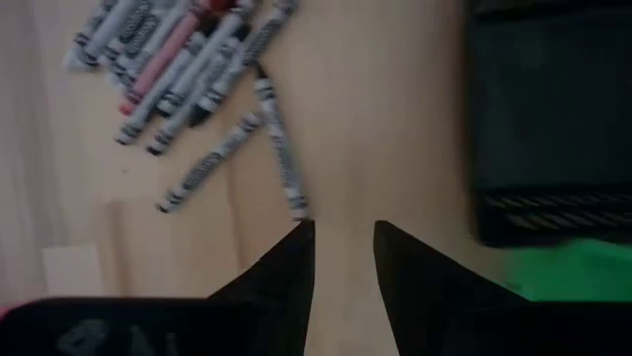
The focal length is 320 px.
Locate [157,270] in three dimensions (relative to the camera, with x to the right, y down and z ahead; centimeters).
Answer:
(-9.6, 5.4, 19.1)

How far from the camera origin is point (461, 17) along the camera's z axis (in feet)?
0.521

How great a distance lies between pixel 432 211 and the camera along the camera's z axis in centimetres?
16.7

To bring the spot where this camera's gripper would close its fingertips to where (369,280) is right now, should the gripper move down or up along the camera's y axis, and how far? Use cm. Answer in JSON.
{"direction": "down", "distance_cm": 3.5}

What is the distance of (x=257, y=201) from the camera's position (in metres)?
0.180

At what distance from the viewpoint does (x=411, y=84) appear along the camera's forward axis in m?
0.164

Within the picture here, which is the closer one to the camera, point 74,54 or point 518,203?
point 518,203

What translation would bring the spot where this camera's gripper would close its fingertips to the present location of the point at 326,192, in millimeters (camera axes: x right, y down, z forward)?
(-6, -13, 64)

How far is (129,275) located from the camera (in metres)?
0.193

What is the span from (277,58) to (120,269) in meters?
0.157

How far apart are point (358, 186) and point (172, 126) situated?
0.359ft

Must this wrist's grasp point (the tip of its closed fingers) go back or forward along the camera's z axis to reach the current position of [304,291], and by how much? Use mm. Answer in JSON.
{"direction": "back", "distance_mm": 35}

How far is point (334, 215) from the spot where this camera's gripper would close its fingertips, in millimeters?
65

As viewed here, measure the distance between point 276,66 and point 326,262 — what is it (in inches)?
4.35

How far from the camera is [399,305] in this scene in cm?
8.1

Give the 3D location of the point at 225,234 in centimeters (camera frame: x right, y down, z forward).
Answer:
(-5.3, 3.1, 18.3)

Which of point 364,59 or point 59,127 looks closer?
point 364,59

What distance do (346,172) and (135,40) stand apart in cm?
13.9

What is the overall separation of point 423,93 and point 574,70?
0.071m

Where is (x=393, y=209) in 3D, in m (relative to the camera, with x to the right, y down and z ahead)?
(0.040, 0.015, 0.170)

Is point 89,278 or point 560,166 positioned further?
point 89,278

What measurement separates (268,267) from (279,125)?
11.6cm

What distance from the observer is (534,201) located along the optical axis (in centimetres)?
15.6

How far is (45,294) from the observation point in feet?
0.664

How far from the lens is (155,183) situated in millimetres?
188
